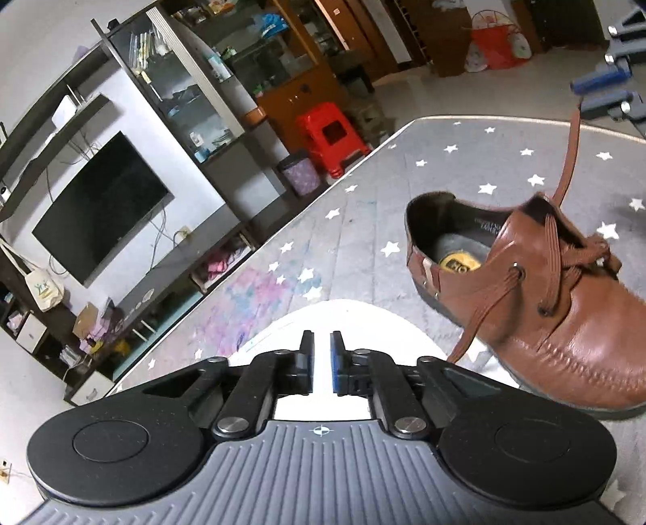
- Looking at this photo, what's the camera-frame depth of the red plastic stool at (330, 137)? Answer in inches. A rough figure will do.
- Depth: 80 inches.
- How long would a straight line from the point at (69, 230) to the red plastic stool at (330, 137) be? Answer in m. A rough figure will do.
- Around 2.05 metres.
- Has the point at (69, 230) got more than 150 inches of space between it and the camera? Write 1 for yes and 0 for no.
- 0
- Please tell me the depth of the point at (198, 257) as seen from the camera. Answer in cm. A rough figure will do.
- The depth is 171 centimetres.
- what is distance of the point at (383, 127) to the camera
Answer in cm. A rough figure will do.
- The point at (383, 127) sits about 218 centimetres away.
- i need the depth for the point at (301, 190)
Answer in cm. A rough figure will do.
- It's 200 centimetres away.
